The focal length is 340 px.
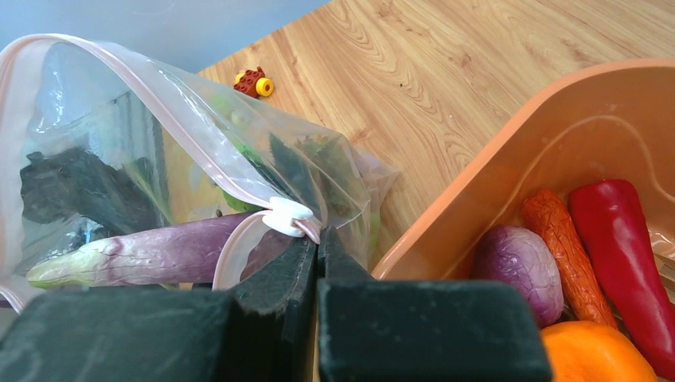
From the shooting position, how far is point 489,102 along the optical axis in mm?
421

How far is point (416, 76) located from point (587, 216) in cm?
28.8

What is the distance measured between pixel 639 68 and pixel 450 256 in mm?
162

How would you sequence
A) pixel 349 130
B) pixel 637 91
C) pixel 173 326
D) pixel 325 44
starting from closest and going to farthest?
pixel 173 326, pixel 637 91, pixel 349 130, pixel 325 44

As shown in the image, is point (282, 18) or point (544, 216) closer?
point (544, 216)

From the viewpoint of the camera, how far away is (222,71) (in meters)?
0.620

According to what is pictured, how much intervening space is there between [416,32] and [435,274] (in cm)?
40.8

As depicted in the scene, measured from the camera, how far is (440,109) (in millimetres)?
437

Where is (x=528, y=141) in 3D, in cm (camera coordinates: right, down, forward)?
(12.8, -3.1, 22.3)

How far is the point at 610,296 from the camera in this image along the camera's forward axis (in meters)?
0.246

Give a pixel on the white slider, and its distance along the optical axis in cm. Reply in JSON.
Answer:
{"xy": [289, 213], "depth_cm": 11.7}

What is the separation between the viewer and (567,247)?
0.873 feet

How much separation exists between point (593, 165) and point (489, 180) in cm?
11.9

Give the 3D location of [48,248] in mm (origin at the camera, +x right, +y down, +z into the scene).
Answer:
(-139, 29, 164)

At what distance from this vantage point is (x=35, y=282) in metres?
0.160

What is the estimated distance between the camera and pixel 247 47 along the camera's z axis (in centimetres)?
63.3

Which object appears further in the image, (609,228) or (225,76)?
(225,76)

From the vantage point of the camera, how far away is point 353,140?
0.452 metres
